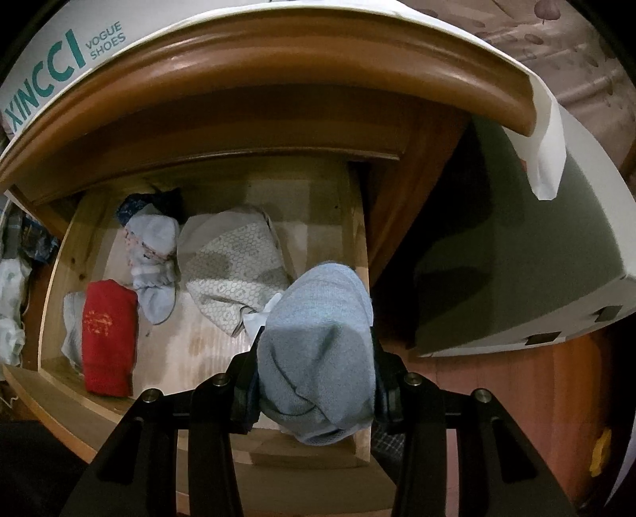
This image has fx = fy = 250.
what depth is the spot at [307, 203] at
Report lengths in m.
=> Roughly 0.283 m
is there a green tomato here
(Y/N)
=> N
How far into the scene is the spot at [271, 386], counting from the camera? Report lengths in m.
=> Roughly 0.084 m
camera to the rolled grey-blue underwear at [322, 342] distance pls
Report lengths in m.
=> Roughly 0.088 m
Find an open wooden drawer. Give the pixel, then the depth in m.
=> [360, 223], 0.194 m
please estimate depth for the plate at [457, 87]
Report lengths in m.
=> Plate not visible
